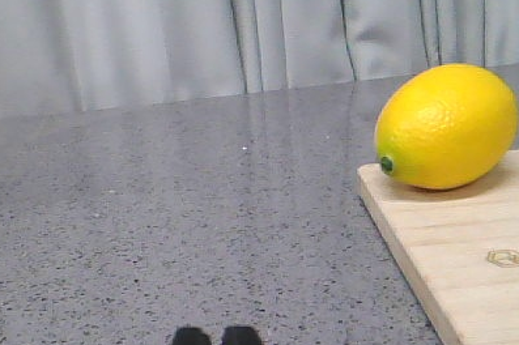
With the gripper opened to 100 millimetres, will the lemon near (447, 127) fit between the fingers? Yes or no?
yes
